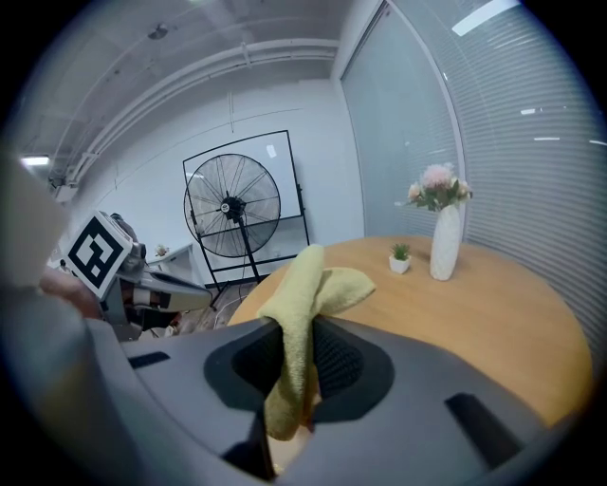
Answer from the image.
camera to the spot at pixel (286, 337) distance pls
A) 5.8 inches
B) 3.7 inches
B) 3.7 inches
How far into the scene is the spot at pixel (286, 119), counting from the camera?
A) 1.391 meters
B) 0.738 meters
A) 1.391 meters
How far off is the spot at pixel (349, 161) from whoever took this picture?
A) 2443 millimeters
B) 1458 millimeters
B) 1458 millimeters
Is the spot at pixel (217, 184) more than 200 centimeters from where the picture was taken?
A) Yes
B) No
B) No
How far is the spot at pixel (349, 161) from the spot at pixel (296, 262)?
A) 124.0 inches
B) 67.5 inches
B) 67.5 inches
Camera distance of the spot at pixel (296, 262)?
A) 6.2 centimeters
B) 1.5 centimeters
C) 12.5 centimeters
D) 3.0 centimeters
C) 12.5 centimeters
